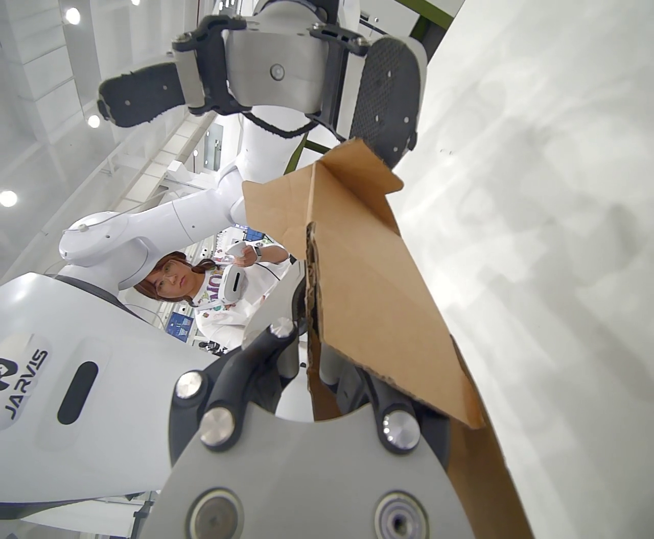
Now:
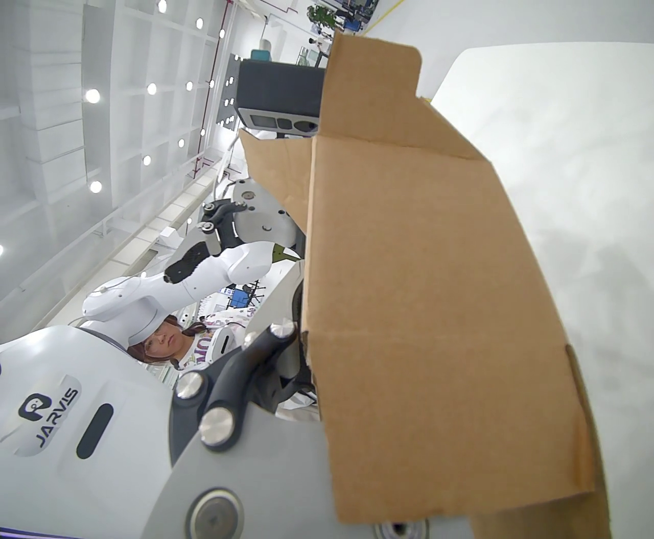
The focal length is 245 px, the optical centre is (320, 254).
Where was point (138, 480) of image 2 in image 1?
[137, 438]
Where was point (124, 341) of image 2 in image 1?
[112, 287]
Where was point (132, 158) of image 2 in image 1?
hidden
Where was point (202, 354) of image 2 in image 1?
[215, 291]
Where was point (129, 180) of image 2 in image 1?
hidden
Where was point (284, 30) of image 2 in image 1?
out of view
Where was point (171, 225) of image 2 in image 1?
[177, 159]
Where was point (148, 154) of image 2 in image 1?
hidden
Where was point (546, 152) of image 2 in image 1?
out of view
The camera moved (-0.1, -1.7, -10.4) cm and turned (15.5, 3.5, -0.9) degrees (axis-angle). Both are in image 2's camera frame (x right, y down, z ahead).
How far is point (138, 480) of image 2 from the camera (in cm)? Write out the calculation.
Same point in image 1: (137, 438)
Lens distortion: too large to triangulate
Depth ≈ 30.4 cm
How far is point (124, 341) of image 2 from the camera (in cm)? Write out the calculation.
Same point in image 1: (112, 287)
Lens distortion: too large to triangulate
Depth ≈ 45.9 cm
